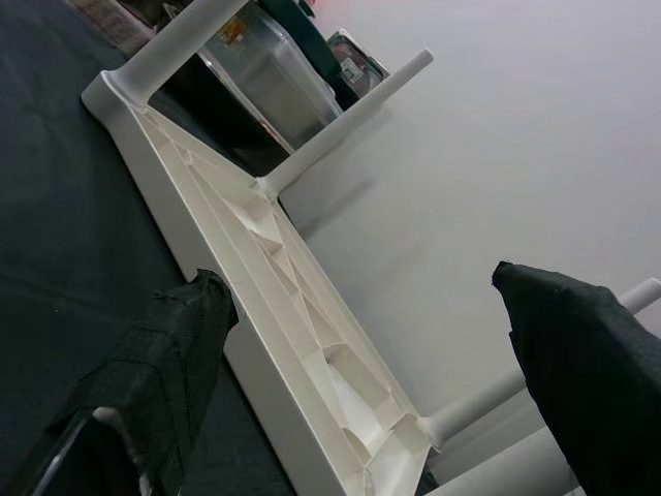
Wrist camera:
Not the pixel distance, the real one: how far is the surface at column 8, row 39 from the surface at column 458, row 428?
Close to 26.5 in.
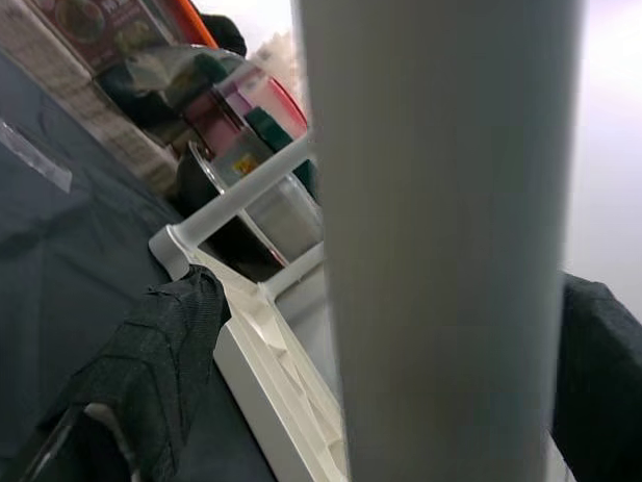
Not the pixel distance, the real one: how far is the surface at column 69, row 283 from the surface at column 279, row 468?
Close to 11.1 in.
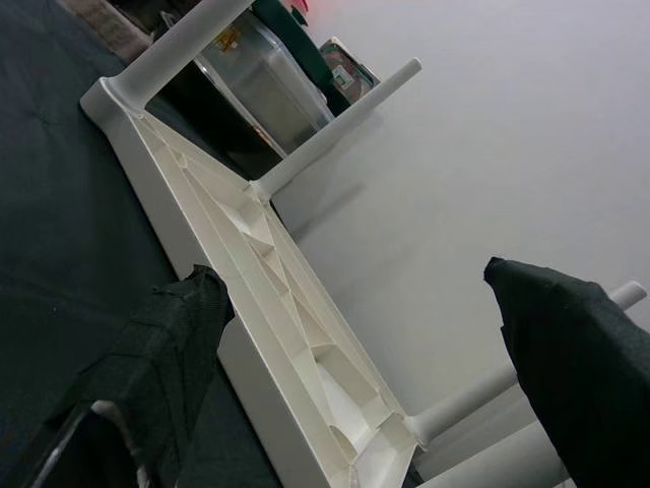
Not the pixel distance, the real one: how far is the surface at column 361, row 78 from the surface at column 269, row 137?
Close to 11.1 in.
